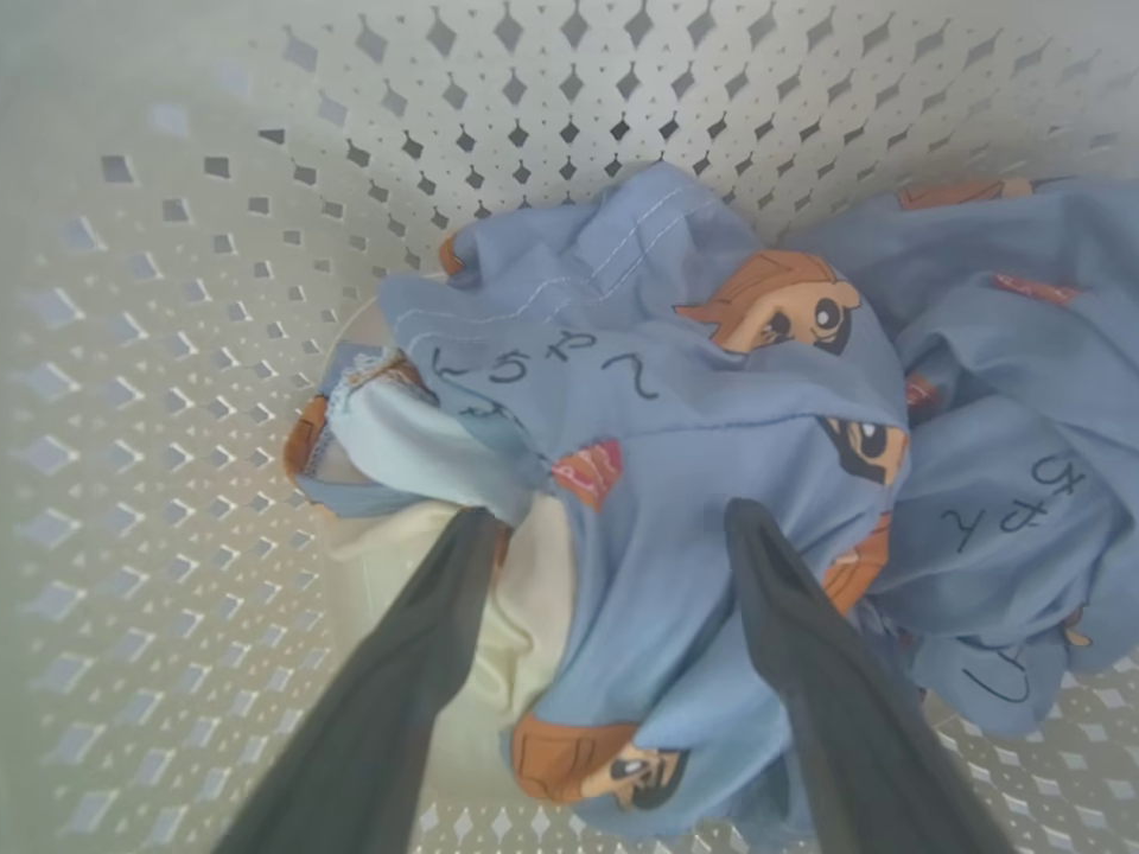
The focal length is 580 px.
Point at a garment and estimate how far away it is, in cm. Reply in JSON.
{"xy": [1062, 298], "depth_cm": 13.4}
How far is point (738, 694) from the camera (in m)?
0.107
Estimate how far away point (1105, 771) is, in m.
0.173
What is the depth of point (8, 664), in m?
0.084
